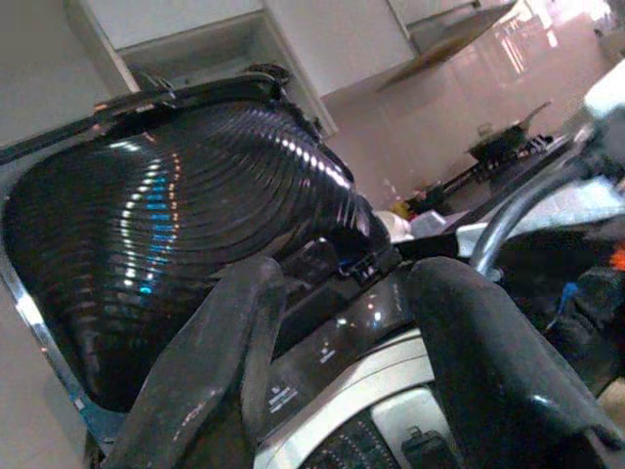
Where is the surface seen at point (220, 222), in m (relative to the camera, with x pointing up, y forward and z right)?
(0.015, 0.478, -0.115)

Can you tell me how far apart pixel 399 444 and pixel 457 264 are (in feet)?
1.850

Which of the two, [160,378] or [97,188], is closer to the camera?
[160,378]

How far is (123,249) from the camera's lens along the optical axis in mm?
432

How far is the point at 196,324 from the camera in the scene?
0.070m

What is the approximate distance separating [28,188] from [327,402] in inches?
17.23

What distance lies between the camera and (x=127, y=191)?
449 mm

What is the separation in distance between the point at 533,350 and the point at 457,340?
1.4 centimetres

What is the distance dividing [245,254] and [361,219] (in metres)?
0.183

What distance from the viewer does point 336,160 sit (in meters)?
0.591

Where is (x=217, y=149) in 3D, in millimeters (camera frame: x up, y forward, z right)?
(110, 505, -126)

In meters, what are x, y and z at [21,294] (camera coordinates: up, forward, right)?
(-0.063, 0.415, -0.310)

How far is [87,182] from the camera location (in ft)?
1.452

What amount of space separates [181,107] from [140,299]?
249 mm

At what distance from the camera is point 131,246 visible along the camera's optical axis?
43.5 centimetres

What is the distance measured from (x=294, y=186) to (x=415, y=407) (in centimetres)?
35.9

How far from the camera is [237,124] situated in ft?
1.748

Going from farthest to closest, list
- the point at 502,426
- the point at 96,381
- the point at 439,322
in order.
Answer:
the point at 96,381, the point at 439,322, the point at 502,426

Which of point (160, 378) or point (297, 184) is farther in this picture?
point (297, 184)

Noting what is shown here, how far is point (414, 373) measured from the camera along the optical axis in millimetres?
558

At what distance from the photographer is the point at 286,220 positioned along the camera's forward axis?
0.515 meters

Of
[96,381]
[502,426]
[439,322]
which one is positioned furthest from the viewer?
[96,381]

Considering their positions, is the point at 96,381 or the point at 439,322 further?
the point at 96,381
